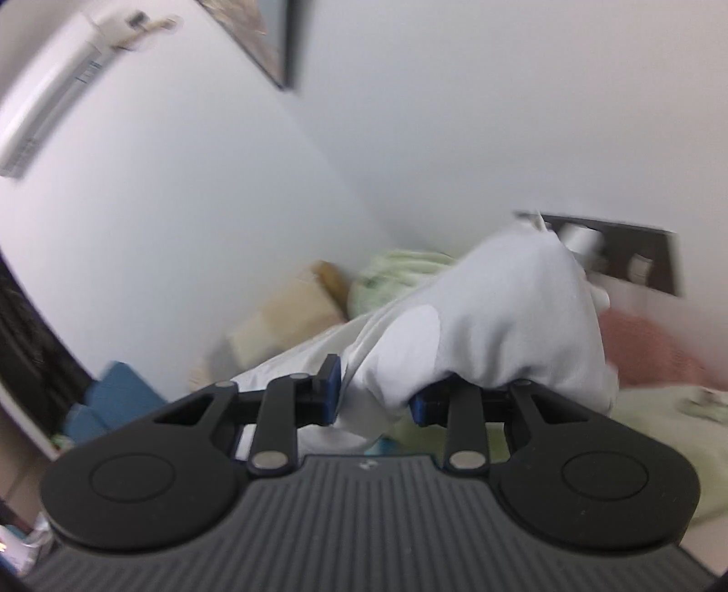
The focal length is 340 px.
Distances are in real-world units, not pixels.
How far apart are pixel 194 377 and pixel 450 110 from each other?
131.6cm

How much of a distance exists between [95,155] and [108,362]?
960 mm

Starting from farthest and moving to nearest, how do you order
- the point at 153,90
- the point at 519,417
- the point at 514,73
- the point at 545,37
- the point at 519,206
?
the point at 153,90 → the point at 519,206 → the point at 514,73 → the point at 545,37 → the point at 519,417

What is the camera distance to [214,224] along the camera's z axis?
4.061 ft

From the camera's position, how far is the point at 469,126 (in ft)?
1.42

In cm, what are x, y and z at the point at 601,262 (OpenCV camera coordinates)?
(29.0, -2.6, 35.2)

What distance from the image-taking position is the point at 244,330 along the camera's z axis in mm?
1185

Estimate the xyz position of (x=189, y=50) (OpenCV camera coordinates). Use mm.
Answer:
(-758, -979, 1020)

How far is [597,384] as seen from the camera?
81 mm

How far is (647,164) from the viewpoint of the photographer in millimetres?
219

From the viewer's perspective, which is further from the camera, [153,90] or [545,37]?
[153,90]

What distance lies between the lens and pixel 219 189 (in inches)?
47.83

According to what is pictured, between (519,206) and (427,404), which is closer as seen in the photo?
(427,404)

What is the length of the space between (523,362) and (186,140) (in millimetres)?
1436

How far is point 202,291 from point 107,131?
85.6 centimetres

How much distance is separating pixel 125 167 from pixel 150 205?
0.701 feet

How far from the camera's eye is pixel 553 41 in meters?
0.21

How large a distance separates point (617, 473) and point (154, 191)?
149.5 cm

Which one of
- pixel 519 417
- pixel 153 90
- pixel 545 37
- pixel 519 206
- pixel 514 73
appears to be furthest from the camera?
pixel 153 90

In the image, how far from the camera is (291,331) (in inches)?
44.59

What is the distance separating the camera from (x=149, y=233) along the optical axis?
1173mm

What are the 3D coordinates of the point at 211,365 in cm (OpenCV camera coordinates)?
(-61.0, 31.8, 117.6)
